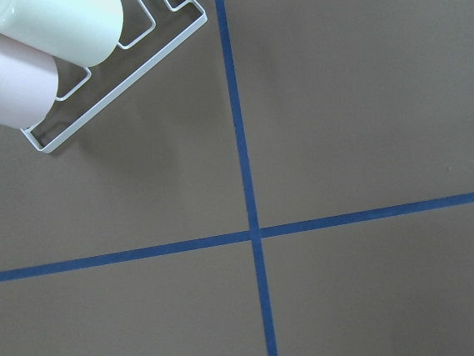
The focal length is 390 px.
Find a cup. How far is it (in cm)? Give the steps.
Location: (28, 70)
Edge pixels: (29, 46), (29, 126)
Span in the image = 126 - 46 = 80 px
Actual span ≈ 5.8 cm
Depth = focal length × actual span / span in the image = 390 × 5.8 / 80 = 28.3 cm
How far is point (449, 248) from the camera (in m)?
0.394
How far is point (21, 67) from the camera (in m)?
0.268
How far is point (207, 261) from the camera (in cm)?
39.0
